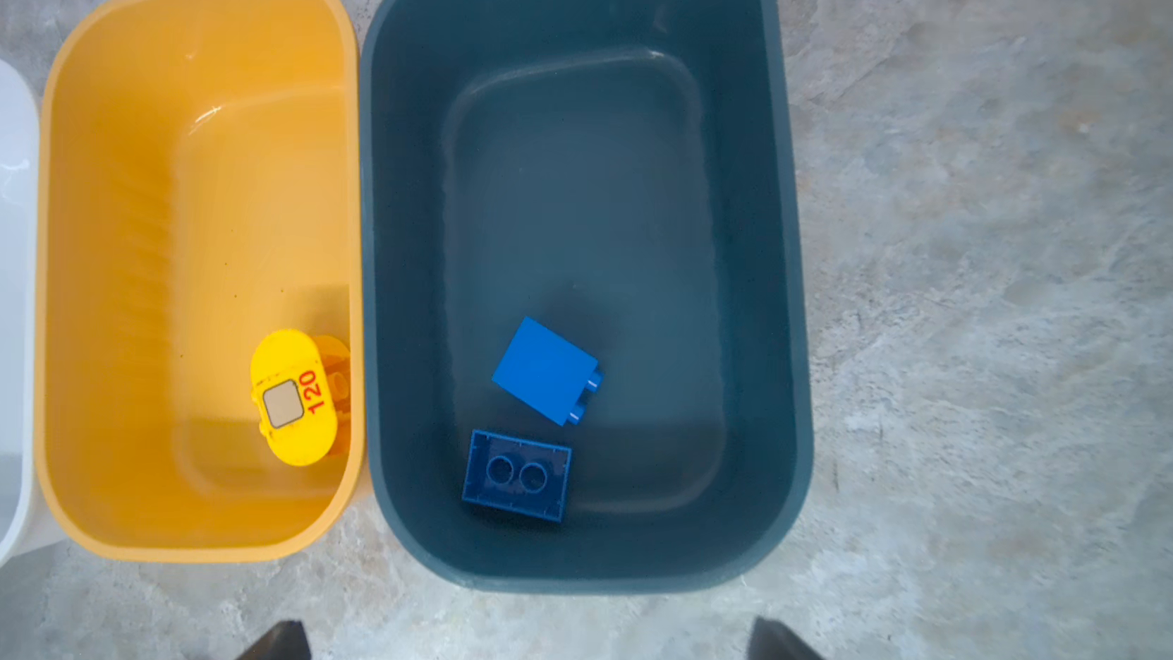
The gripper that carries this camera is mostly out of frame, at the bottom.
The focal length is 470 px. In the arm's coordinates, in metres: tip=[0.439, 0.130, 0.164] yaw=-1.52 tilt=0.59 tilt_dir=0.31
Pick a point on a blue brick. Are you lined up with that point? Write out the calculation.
Blue brick: pixel (505, 484)
Where the gripper would land: (571, 520)
Gap right in the picture ≈ -0.029 m
Gap up in the picture ≈ 0.017 m
Picture right, in the arm's axes = (cos(yaw), sin(yaw)) = (cos(-1.52), sin(-1.52)) = (0.051, -0.999)
Picture up, in the arm's axes = (-sin(yaw), cos(yaw)) = (0.999, 0.051)
Move = gap right × picture right + gap up × picture up = -0.029 × (0.051, -0.999) + 0.017 × (0.999, 0.051) = (0.016, 0.030) m
Target = tip + move = (0.439, 0.130) + (0.016, 0.030) = (0.455, 0.160) m
Length of the move = √(0.016² + 0.030²) = 0.034 m
Lined up (within 0.02 m)? 0.034 ≥ 0.02, so no
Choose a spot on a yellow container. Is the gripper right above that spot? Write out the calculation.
Yellow container: pixel (199, 222)
Where the gripper would land: (571, 520)
Gap right in the picture ≈ -0.216 m
Gap up in the picture ≈ 0.156 m
Picture right, in the arm's axes = (cos(yaw), sin(yaw)) = (cos(-1.52), sin(-1.52)) = (0.051, -0.999)
Picture up, in the arm's axes = (-sin(yaw), cos(yaw)) = (0.999, 0.051)
Move = gap right × picture right + gap up × picture up = -0.216 × (0.051, -0.999) + 0.156 × (0.999, 0.051) = (0.145, 0.224) m
Target = tip + move = (0.439, 0.130) + (0.145, 0.224) = (0.584, 0.354) m
Length of the move = √(0.145² + 0.224²) = 0.267 m
Lined up (within 0.02 m)? 0.267 ≥ 0.02, so no
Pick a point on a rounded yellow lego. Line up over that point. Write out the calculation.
Rounded yellow lego: pixel (298, 366)
Where the gripper would land: (571, 520)
Gap right in the picture ≈ -0.129 m
Gap up in the picture ≈ 0.070 m
Picture right, in the arm's axes = (cos(yaw), sin(yaw)) = (cos(-1.52), sin(-1.52)) = (0.051, -0.999)
Picture up, in the arm's axes = (-sin(yaw), cos(yaw)) = (0.999, 0.051)
Move = gap right × picture right + gap up × picture up = -0.129 × (0.051, -0.999) + 0.070 × (0.999, 0.051) = (0.063, 0.132) m
Target = tip + move = (0.439, 0.130) + (0.063, 0.132) = (0.502, 0.262) m
Length of the move = √(0.063² + 0.132²) = 0.146 m
Already lined up (within 0.02 m)? 0.146 ≥ 0.02, so no
